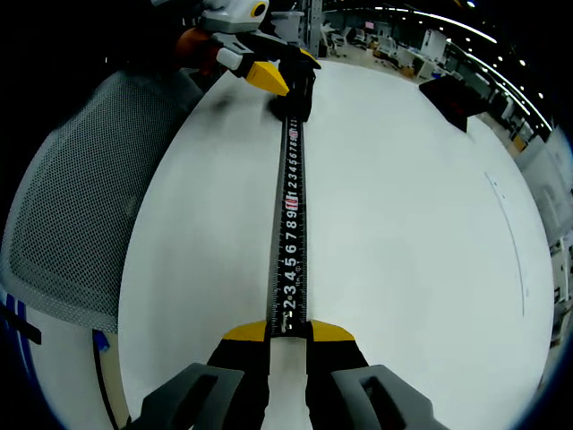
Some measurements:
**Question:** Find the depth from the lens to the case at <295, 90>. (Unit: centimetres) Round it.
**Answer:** 20 centimetres

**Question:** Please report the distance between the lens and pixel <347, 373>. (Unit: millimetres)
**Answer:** 51 millimetres

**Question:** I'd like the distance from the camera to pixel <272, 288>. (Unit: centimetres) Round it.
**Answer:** 13 centimetres

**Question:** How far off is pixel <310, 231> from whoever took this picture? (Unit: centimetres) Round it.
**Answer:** 16 centimetres

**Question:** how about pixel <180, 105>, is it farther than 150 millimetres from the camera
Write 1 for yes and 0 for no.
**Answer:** 1

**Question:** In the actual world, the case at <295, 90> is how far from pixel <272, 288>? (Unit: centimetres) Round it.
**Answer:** 23 centimetres

